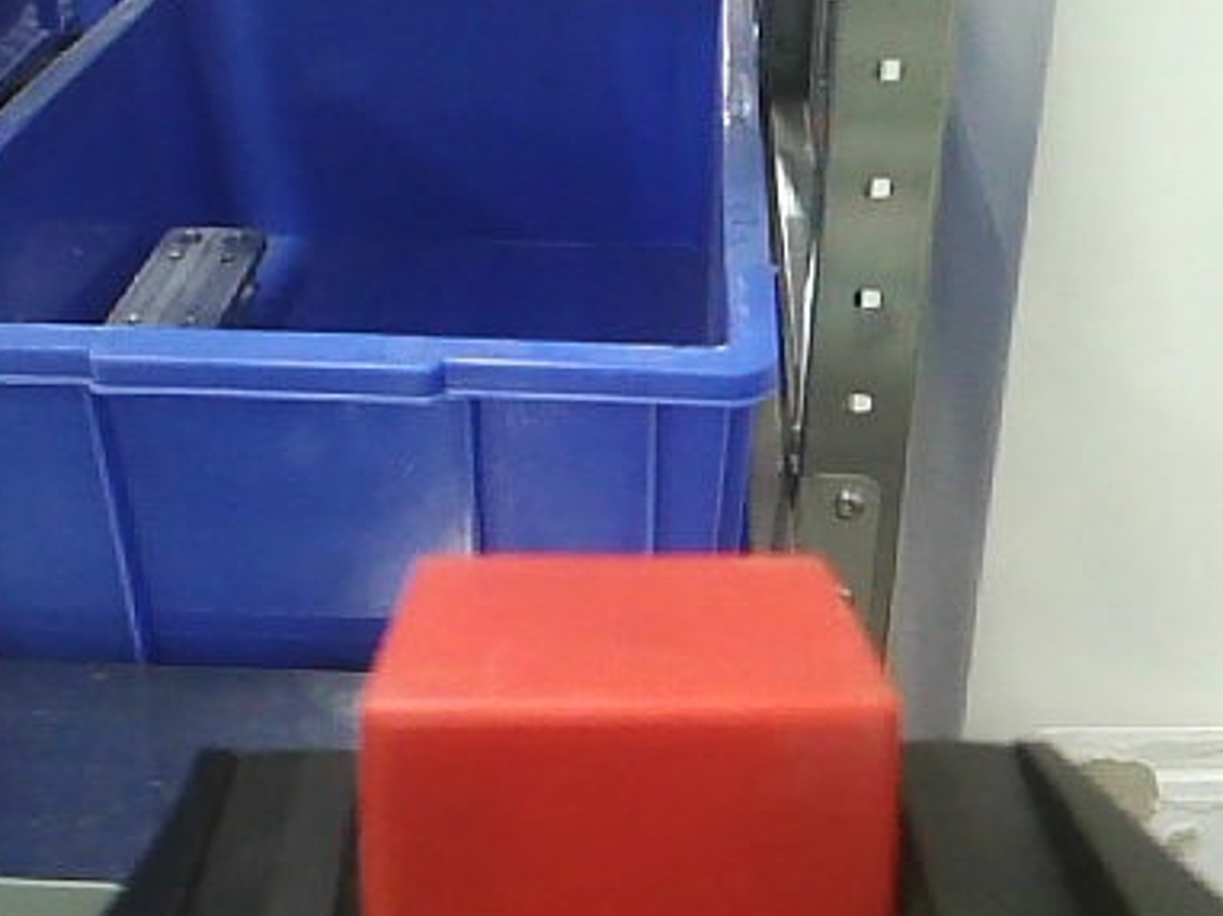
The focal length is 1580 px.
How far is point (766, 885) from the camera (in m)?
0.096
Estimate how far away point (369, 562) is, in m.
0.584
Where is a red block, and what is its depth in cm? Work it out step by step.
Position in the image: (632, 795)
Opposite edges: (363, 874), (894, 874)
Apparent size = 894 − 363 = 531 px
Real size ≈ 3.2 cm
Depth = focal length × real size ÷ apparent size = 1580 × 3.2 ÷ 531 = 9.5 cm
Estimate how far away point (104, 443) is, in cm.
55.6
